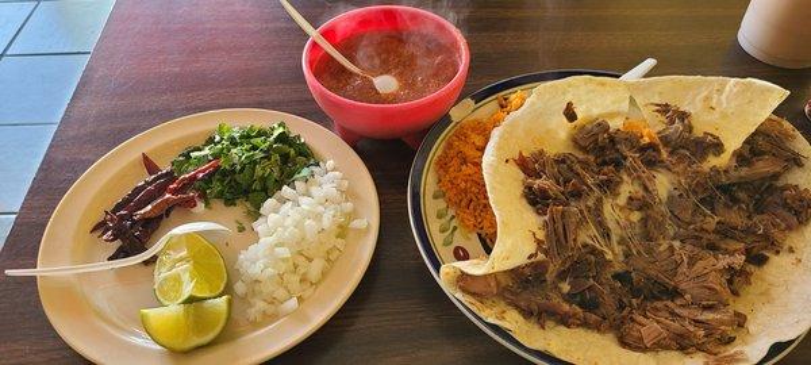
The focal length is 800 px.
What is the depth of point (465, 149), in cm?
56.5
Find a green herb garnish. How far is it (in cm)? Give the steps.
Pixel: (248, 162)
Edge pixels: (175, 171), (312, 156)
Apparent size = √((312 - 175)² + (171 - 156)²) = 138 px
True size ≈ 10.1 cm
Distance from the camera = focal length · true size / apparent size = 800 · 10.1 / 138 = 58.6 cm
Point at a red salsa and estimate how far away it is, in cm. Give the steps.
Pixel: (394, 60)
Edge pixels: (314, 72), (457, 60)
Apparent size = √((457 - 314)² + (72 - 60)²) = 144 px
True size ≈ 10.9 cm
Distance from the camera = focal length · true size / apparent size = 800 · 10.9 / 144 = 60.6 cm
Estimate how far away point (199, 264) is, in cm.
51.5
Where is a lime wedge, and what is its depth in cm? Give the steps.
Pixel: (187, 323)
Edge pixels: (146, 331), (229, 314)
Apparent size = √((229 - 146)² + (331 - 314)²) = 85 px
True size ≈ 5.2 cm
Distance from the camera = focal length · true size / apparent size = 800 · 5.2 / 85 = 48.9 cm
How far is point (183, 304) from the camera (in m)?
0.497
